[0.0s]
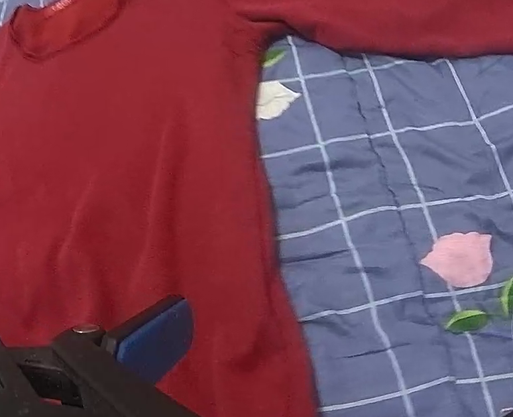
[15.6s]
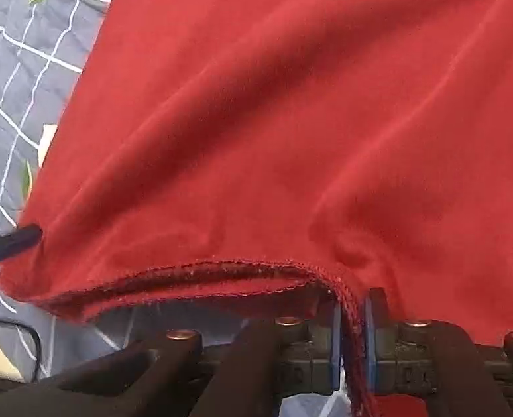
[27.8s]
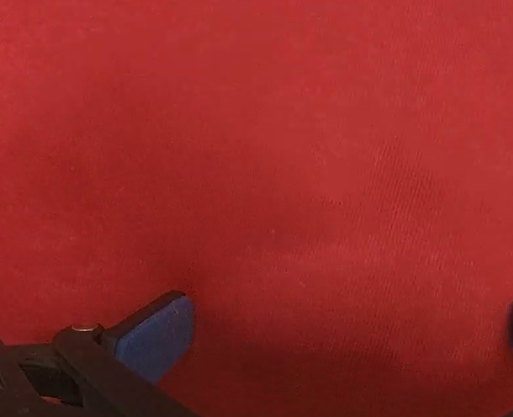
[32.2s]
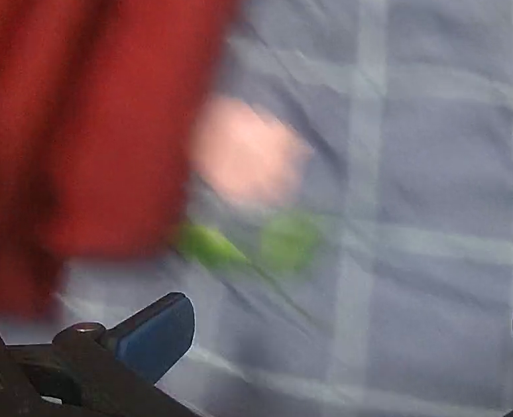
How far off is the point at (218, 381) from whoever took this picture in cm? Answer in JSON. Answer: {"value_cm": 17.7}
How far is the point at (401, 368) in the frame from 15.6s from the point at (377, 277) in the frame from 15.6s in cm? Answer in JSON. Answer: {"value_cm": 11.1}
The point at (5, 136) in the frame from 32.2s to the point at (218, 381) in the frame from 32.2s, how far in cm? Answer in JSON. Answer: {"value_cm": 14.1}
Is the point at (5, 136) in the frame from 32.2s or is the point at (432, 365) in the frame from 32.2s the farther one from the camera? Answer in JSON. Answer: {"value": "point at (5, 136) in the frame from 32.2s"}
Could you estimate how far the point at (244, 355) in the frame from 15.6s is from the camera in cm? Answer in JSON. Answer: {"value_cm": 8.8}
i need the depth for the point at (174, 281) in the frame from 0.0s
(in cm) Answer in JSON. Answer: {"value_cm": 36.9}
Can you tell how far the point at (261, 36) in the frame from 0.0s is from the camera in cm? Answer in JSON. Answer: {"value_cm": 43.2}
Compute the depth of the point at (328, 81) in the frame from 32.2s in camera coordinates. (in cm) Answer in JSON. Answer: {"value_cm": 18.6}
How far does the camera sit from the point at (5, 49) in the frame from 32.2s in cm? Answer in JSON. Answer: {"value_cm": 21.1}
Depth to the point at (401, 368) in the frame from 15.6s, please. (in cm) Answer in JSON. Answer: {"value_cm": 9.2}
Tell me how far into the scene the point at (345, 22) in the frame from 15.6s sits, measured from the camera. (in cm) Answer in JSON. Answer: {"value_cm": 22.9}
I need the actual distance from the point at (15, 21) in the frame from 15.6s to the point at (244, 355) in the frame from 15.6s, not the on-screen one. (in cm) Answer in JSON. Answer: {"value_cm": 50.2}
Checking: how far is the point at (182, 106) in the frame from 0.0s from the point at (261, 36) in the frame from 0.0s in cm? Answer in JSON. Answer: {"value_cm": 9.5}
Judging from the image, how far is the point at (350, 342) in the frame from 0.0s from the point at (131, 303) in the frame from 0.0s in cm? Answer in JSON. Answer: {"value_cm": 16.8}
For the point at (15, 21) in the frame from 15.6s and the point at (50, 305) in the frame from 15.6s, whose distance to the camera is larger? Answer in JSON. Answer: {"value": "point at (15, 21) in the frame from 15.6s"}
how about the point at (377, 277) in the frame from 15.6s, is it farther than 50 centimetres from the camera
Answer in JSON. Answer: {"value": false}
